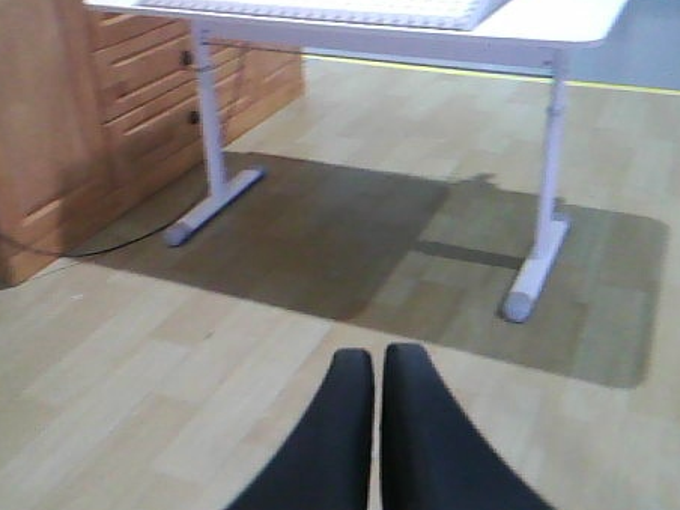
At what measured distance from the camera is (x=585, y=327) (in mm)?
1607

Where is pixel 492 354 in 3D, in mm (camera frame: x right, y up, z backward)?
(318, -206, -1546)

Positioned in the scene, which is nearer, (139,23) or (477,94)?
(139,23)

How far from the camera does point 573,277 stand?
1.769 metres

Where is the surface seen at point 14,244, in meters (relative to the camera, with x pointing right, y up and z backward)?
(-0.781, 0.028, -1.854)

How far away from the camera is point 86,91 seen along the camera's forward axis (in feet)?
6.394

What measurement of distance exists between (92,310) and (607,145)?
169.6cm

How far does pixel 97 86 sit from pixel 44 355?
733 mm

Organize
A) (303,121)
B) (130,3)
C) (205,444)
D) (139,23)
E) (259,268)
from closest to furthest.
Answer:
(205,444)
(130,3)
(259,268)
(139,23)
(303,121)

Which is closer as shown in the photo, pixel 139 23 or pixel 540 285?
pixel 540 285

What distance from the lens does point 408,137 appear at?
2.592 metres

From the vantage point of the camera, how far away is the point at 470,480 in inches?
3.12

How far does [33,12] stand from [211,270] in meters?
0.728

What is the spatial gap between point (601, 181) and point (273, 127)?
118.3cm

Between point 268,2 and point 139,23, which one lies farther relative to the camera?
point 139,23

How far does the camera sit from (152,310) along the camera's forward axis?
5.780 ft

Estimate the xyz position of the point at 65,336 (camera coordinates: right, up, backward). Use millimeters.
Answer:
(-603, -177, -1704)

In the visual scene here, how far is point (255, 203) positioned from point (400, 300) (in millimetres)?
660

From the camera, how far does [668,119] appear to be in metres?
2.620

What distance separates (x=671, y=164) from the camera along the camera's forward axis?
230.2 centimetres

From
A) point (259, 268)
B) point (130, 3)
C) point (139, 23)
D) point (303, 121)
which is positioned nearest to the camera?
point (130, 3)

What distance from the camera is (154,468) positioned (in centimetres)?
135.3

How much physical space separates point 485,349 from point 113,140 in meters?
1.174
